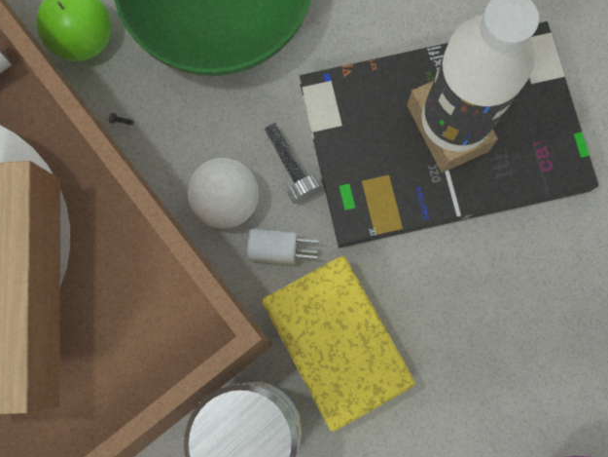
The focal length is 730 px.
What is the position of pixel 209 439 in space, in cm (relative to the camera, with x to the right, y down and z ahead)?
(-6.1, 13.6, 46.8)

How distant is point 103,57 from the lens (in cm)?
63.9

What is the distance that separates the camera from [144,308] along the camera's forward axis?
593 millimetres

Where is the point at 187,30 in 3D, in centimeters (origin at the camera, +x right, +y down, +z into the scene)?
(-10.2, -17.3, 63.7)

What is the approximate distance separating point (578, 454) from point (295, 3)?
43.3 centimetres

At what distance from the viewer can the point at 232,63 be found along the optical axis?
61.8 cm

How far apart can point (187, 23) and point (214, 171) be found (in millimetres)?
160

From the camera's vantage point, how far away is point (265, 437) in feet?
1.535

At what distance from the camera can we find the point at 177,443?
57.5cm

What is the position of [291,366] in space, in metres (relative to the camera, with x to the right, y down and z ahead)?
(-0.010, 0.111, 0.584)

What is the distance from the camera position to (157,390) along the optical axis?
580mm

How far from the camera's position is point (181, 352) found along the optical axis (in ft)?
1.921

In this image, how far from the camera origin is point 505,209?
60.0cm

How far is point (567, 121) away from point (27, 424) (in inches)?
19.67

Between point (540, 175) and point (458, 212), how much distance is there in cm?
7.4

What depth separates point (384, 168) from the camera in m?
0.594
